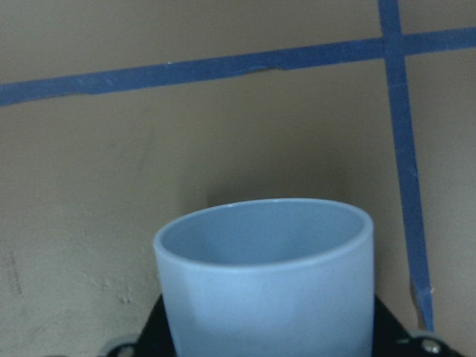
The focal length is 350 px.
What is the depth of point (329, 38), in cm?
16.9
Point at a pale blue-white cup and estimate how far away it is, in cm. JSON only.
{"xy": [266, 278], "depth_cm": 9.8}
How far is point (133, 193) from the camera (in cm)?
16.7
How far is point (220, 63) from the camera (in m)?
0.166
